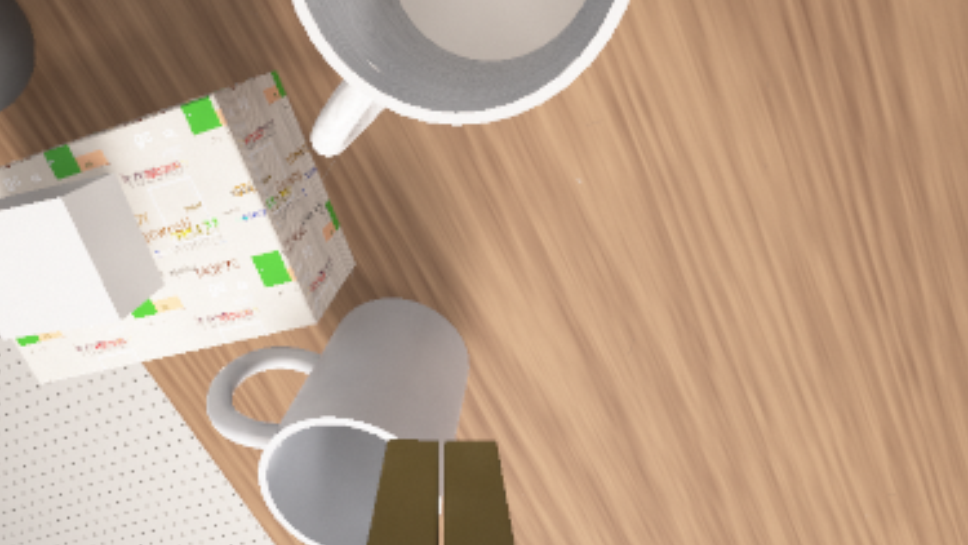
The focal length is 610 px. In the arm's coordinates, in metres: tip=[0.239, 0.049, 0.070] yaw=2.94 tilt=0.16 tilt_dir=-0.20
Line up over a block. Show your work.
Block: at (55, 257)
Spot straight below the gripper: (502, 199)
Gap right in the picture ~ -0.146 m
Gap up in the picture ~ -0.002 m
Picture right, in the arm's axes = (cos(yaw), sin(yaw)) = (cos(2.94), sin(2.94)) = (-0.980, 0.200)
Picture up, in the arm's axes = (-sin(yaw), cos(yaw)) = (-0.200, -0.980)
Move = gap right * picture right + gap up * picture up = -0.146 * (-0.980, 0.200) + (-0.002) * (-0.200, -0.980) = (0.143, -0.027) m
New position = tip + move = (0.239, 0.049) + (0.143, -0.027) = (0.382, 0.022) m
Distance to move = sqrt(0.143**2 + (-0.027)**2) = 0.146 m
Lined up before moving (within 0.02 m)? 0.146 >= 0.02, so no
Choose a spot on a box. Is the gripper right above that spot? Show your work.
Box: at (197, 220)
Spot straight below the gripper: (502, 199)
Gap right in the picture ~ -0.109 m
Gap up in the picture ~ 0.003 m
Picture right, in the arm's axes = (cos(yaw), sin(yaw)) = (cos(2.94), sin(2.94)) = (-0.980, 0.200)
Picture up, in the arm's axes = (-sin(yaw), cos(yaw)) = (-0.200, -0.980)
Move = gap right * picture right + gap up * picture up = -0.109 * (-0.980, 0.200) + 0.003 * (-0.200, -0.980) = (0.106, -0.025) m
New position = tip + move = (0.239, 0.049) + (0.106, -0.025) = (0.345, 0.024) m
Distance to move = sqrt(0.106**2 + (-0.025)**2) = 0.109 m
Lined up (within 0.02 m)? 0.109 >= 0.02, so no
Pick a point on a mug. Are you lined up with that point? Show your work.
Mug: at (357, 383)
Spot straight below the gripper: (502, 199)
Gap right in the picture ~ -0.047 m
Gap up in the picture ~ -0.053 m
Picture right, in the arm's axes = (cos(yaw), sin(yaw)) = (cos(2.94), sin(2.94)) = (-0.980, 0.200)
Picture up, in the arm's axes = (-sin(yaw), cos(yaw)) = (-0.200, -0.980)
Move = gap right * picture right + gap up * picture up = -0.047 * (-0.980, 0.200) + (-0.053) * (-0.200, -0.980) = (0.057, 0.043) m
New position = tip + move = (0.239, 0.049) + (0.057, 0.043) = (0.296, 0.092) m
Distance to move = sqrt(0.057**2 + 0.043**2) = 0.071 m
Lined up (within 0.02 m)? 0.071 >= 0.02, so no
